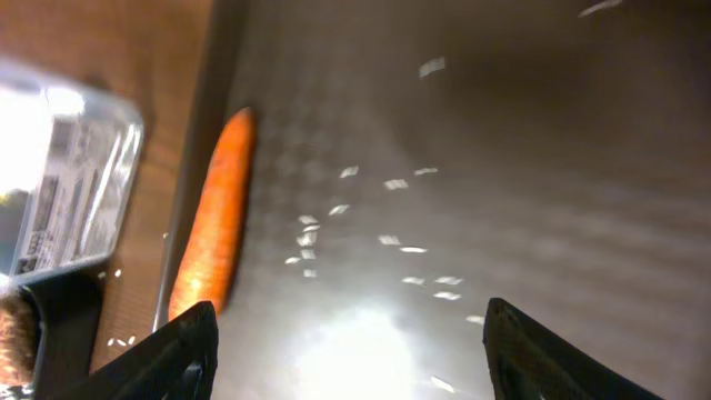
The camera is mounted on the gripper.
Input: How far does the carrot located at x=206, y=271 sit from the gripper fingertips? A rough figure will do. Tell me briefly.
Output: About 14 centimeters straight-line.
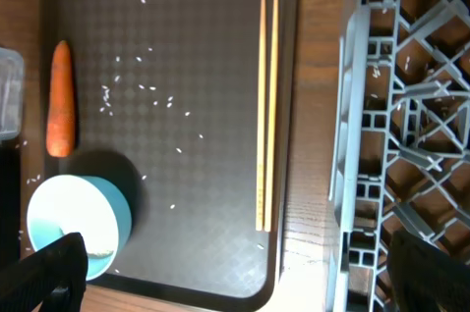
Input: How far does the carrot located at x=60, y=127 sit from the gripper fingertips? A rough figure will do. Tell me briefly.
Output: About 35 centimeters straight-line.
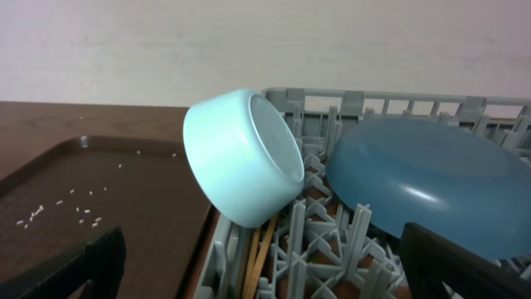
Input: How far does the white round bowl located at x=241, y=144 sit from the gripper fingertips? A rough figure will do. Tell me briefly.
Output: About 10 centimeters straight-line.
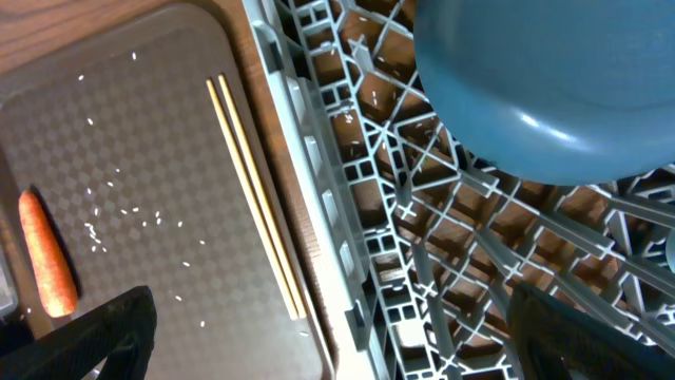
Input: How far does the carrot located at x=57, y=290 sit from the gripper fingertips? A rough figure will do. Tell me briefly.
Output: About 39 centimeters straight-line.
